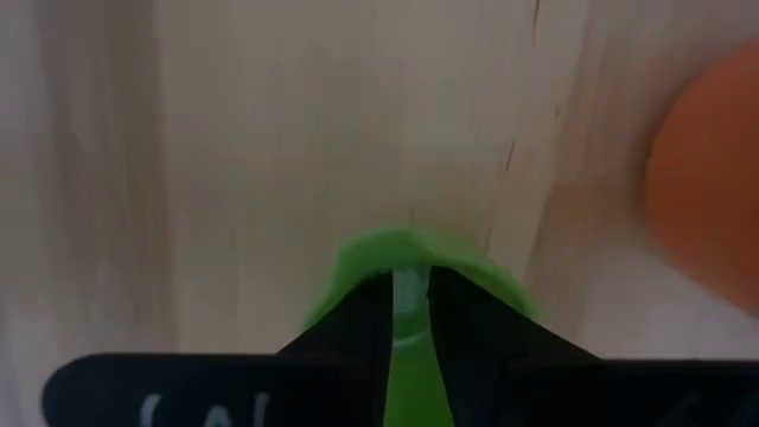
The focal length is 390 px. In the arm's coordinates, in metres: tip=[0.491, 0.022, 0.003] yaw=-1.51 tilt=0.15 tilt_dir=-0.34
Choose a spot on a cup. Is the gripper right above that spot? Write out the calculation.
Cup: pixel (409, 345)
Where the gripper would land: (416, 281)
Gap right in the image ~ -0.001 m
Gap up in the image ~ -0.021 m
Image right, in the arm's axes = (cos(yaw), sin(yaw)) = (cos(-1.51), sin(-1.51)) = (0.061, -0.998)
Image up, in the arm's axes = (-sin(yaw), cos(yaw)) = (0.998, 0.061)
Move = gap right * image right + gap up * image up = -0.001 * (0.061, -0.998) + (-0.021) * (0.998, 0.061) = (-0.021, 0.000) m
Target = tip + move = (0.491, 0.022) + (-0.021, 0.000) = (0.470, 0.022) m
Length of the move = sqrt((-0.021)**2 + 0.000**2) = 0.021 m
Lined up (within 0.02 m)? 0.021 >= 0.02, so no
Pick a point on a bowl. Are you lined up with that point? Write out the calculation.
Bowl: pixel (409, 254)
Where the gripper would land: (416, 281)
Gap right in the image ~ -0.002 m
Gap up in the image ~ 0.008 m
Image right, in the arm's axes = (cos(yaw), sin(yaw)) = (cos(-1.51), sin(-1.51)) = (0.061, -0.998)
Image up, in the arm's axes = (-sin(yaw), cos(yaw)) = (0.998, 0.061)
Move = gap right * image right + gap up * image up = -0.002 * (0.061, -0.998) + 0.008 * (0.998, 0.061) = (0.008, 0.002) m
Target = tip + move = (0.491, 0.022) + (0.008, 0.002) = (0.499, 0.024) m
Length of the move = sqrt(0.008**2 + 0.002**2) = 0.008 m
Lined up (within 0.02 m)? 0.008 < 0.02, so yes
